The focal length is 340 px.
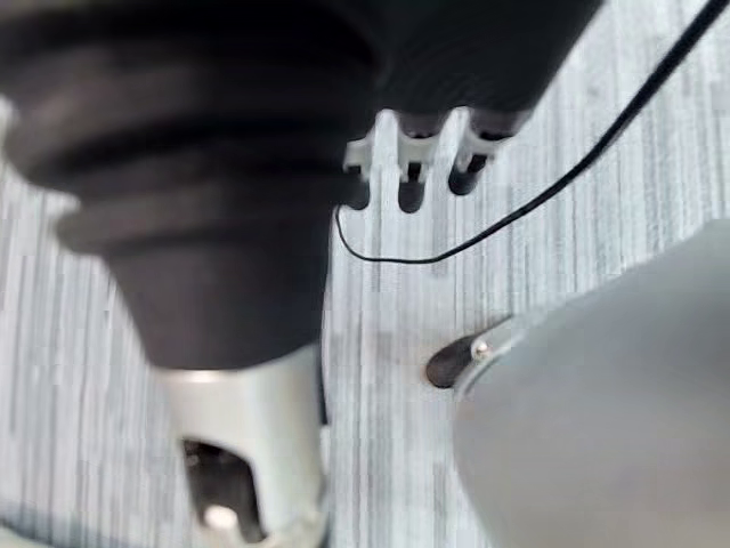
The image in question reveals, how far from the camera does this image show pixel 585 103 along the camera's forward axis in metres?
0.56

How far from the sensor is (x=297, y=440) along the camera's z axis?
0.256 feet

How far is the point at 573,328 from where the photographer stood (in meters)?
0.12

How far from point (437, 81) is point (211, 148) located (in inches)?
1.85

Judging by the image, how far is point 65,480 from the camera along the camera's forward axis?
89.4 centimetres

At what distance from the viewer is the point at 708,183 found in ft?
1.62

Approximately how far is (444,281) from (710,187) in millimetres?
407

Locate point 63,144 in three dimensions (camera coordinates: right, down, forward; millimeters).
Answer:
(-53, -26, 60)

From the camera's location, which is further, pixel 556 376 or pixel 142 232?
pixel 556 376

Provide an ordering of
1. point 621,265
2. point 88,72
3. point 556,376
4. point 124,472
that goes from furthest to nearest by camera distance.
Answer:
point 124,472, point 621,265, point 556,376, point 88,72

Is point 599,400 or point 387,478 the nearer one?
point 599,400

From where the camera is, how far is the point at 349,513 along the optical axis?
0.62m

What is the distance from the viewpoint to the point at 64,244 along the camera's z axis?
72 mm

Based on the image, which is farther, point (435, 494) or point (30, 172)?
point (435, 494)

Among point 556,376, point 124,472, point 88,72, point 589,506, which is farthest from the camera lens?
point 124,472

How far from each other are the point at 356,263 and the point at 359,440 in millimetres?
330

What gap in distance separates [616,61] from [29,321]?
5.232 feet

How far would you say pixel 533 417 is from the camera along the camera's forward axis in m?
0.15

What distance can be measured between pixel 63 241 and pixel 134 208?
0.02 m

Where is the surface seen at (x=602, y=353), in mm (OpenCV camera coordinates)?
(92, 24, 128)

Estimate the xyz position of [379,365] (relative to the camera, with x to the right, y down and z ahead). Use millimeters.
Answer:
(42, 142, 629)

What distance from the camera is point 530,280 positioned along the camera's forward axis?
22.17 inches

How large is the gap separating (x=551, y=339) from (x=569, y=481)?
0.06 metres
